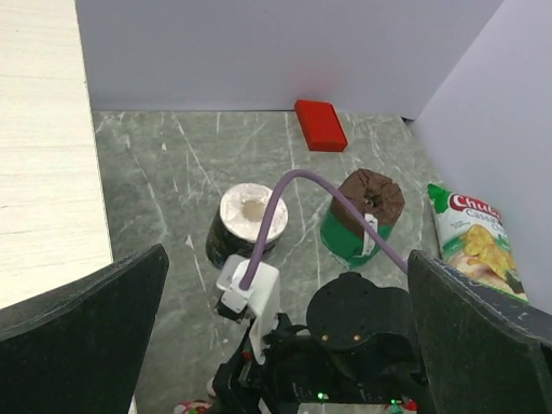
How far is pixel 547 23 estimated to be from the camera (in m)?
0.751

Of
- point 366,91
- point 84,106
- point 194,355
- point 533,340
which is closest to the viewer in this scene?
point 533,340

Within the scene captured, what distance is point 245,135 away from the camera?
83.5cm

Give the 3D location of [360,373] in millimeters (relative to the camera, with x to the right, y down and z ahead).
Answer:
(58, 114, 286)

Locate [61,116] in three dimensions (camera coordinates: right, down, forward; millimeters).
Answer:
(-139, -59, 281)

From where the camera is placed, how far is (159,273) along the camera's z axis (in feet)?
0.485

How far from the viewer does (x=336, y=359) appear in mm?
278

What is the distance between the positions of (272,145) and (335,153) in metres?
0.142

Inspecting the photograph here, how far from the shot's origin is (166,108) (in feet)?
2.740

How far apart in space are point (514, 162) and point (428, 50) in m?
0.301

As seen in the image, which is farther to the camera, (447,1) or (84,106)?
(447,1)

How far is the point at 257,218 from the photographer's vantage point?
0.591 meters

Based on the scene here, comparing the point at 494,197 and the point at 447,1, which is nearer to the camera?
the point at 447,1

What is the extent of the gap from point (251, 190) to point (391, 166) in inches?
16.89

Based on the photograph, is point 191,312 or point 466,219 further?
point 466,219

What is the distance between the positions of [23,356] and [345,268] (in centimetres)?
66.6

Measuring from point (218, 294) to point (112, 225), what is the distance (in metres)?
0.359

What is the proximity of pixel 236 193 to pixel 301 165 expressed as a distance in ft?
0.854

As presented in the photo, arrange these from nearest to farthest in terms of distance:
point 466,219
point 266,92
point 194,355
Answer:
point 194,355
point 466,219
point 266,92

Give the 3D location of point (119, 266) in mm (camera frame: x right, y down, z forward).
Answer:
(-45, 17, 123)

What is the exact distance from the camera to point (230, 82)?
2.703 ft

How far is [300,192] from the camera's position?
2.590 feet

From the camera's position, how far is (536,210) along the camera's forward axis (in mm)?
808
